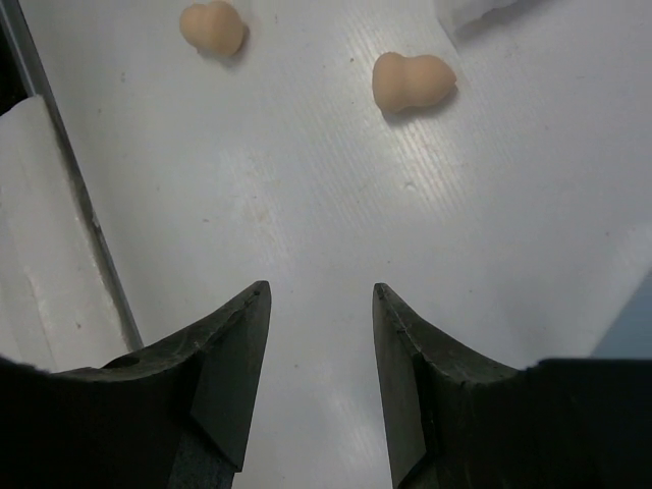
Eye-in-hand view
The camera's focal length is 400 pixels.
Is the spot at (192,419) or is the spot at (594,246) the farther one from the camera? Reply in plain English. Answer: Of the pair the spot at (192,419) and the spot at (594,246), the one farther out is the spot at (594,246).
Is the spot at (137,341) or is the spot at (201,421) the farther one from the camera? Reply in plain English. Answer: Of the pair the spot at (137,341) and the spot at (201,421), the one farther out is the spot at (137,341).
Is the spot at (29,441) or is the spot at (572,226) the farther one from the camera? Reply in plain English. Answer: Of the pair the spot at (29,441) and the spot at (572,226), the one farther out is the spot at (572,226).
What depth does the camera see the spot at (282,328) at? No need to be exact. Reply in plain English. Answer: The depth of the spot at (282,328) is 32 cm.
Find the distance between the spot at (572,226) and the spot at (201,421). No need to be exact. Reply in plain English. Answer: A string stretched from the spot at (572,226) to the spot at (201,421) would measure 27 cm.
How far are the spot at (594,246) and the spot at (282,328) from each other? No need to be exact. Reply in plain English. Answer: The straight-line distance between the spot at (594,246) and the spot at (282,328) is 23 cm.
